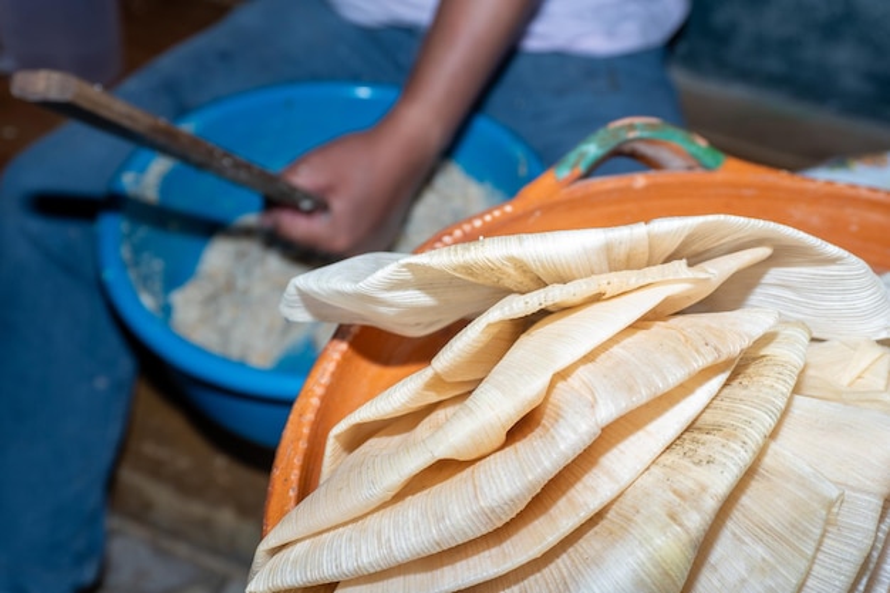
Query: Give the 3D distance separating the dried corn husk at pixel (515,320) and the blue plastic bowl at pixel (218,202).
Result: Close to 507 millimetres.
Query: Which of the dried corn husk at pixel (515,320) or the blue plastic bowl at pixel (218,202) is the shorter distance from the camera?
Result: the dried corn husk
